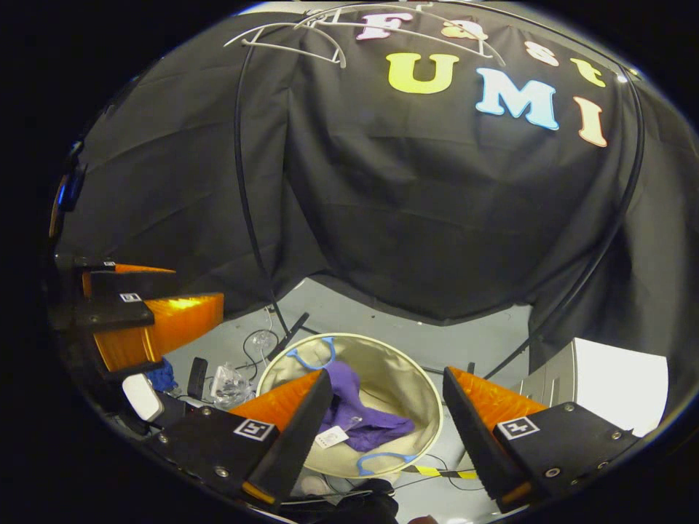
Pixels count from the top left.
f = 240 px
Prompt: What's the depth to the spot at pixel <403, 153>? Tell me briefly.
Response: 32.2in from the camera.

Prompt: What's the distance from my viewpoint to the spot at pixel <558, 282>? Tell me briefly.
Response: Roughly 34.1in.

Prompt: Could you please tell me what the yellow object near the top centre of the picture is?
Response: It is a yellow letter U.

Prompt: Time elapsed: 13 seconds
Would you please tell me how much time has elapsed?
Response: The time elapsed is 13 seconds.

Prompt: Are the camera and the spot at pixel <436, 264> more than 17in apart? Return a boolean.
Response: True

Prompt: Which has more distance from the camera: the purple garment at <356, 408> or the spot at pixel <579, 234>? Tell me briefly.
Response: Farther: the spot at pixel <579, 234>

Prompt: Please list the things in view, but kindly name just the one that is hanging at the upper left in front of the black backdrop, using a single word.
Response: Hanger

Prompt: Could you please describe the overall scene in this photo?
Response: A fisheye view shows a gripper with black and orange fingers held over a round, cream-coloured container with blue handles and purple fabric inside. Behind it hangs a black cloth backdrop decorated with colourful letters and with white clothes hangers near the top. Cables and assorted items lie on the grey floor around the container.

